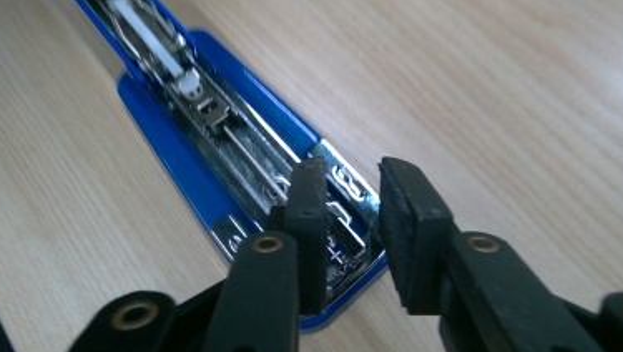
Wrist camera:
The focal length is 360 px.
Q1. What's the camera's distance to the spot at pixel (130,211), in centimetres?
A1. It's about 14.8 centimetres away.

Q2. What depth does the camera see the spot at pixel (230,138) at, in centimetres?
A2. That's 13.9 centimetres.

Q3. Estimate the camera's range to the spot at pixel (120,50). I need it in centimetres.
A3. Somewhere near 13.9 centimetres.

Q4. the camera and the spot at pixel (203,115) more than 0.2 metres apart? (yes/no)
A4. no

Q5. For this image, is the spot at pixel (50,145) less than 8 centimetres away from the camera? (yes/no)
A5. no

